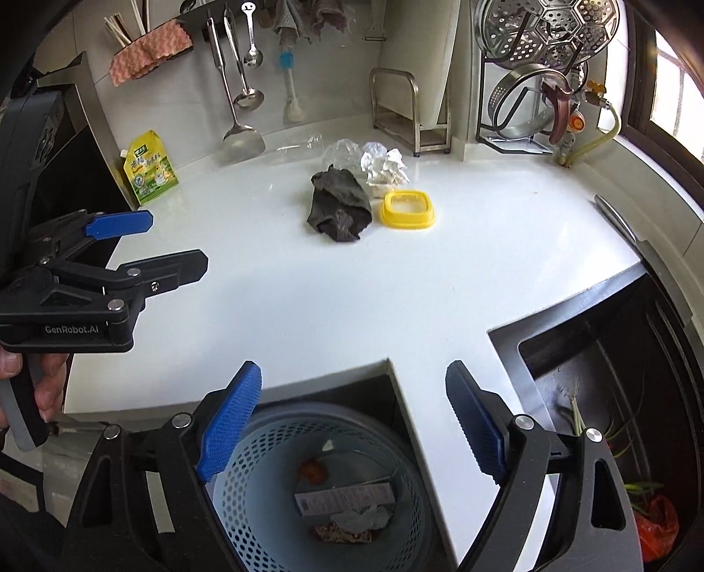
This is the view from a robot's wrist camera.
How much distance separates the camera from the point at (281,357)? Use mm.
Looks like 237 mm.
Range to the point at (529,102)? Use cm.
Maybe 32.6 cm.
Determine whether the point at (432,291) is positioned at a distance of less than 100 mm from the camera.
No.
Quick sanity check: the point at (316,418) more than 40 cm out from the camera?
No.
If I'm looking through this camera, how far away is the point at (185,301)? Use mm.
The point at (185,301) sits about 293 mm away.
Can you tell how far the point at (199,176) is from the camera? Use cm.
54.9 cm from the camera.
